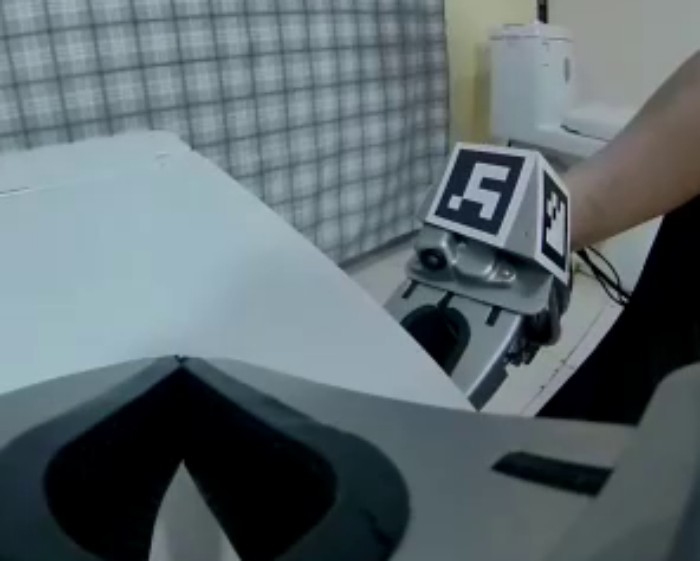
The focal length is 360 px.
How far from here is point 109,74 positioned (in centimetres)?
41.6

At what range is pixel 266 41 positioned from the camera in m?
0.576

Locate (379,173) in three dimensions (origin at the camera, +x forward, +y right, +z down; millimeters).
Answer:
(937, 85, -267)

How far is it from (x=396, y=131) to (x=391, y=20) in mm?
278

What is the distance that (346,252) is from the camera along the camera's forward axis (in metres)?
0.986

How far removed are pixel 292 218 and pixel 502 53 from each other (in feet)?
2.408

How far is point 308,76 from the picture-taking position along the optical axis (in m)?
0.675

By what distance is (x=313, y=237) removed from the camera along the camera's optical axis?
0.888m

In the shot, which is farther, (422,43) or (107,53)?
(422,43)

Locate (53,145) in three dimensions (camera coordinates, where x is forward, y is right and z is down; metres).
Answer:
(0.412, -0.472, -0.201)

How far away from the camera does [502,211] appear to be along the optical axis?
9.24 inches

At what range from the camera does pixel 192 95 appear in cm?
53.6

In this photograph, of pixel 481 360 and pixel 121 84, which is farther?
pixel 121 84

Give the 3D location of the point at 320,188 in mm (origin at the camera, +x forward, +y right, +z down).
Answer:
(832, -61, -211)

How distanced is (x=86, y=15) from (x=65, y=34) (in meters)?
0.048

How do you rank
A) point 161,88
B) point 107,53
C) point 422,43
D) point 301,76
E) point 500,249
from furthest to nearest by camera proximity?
point 422,43 > point 301,76 > point 161,88 > point 107,53 > point 500,249

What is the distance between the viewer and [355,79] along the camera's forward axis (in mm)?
757

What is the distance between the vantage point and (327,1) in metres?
0.618

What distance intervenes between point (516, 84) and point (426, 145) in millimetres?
297

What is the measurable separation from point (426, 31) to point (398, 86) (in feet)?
0.591

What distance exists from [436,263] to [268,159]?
54.4 cm

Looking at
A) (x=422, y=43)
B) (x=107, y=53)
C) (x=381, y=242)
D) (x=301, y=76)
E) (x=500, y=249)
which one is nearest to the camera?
(x=500, y=249)
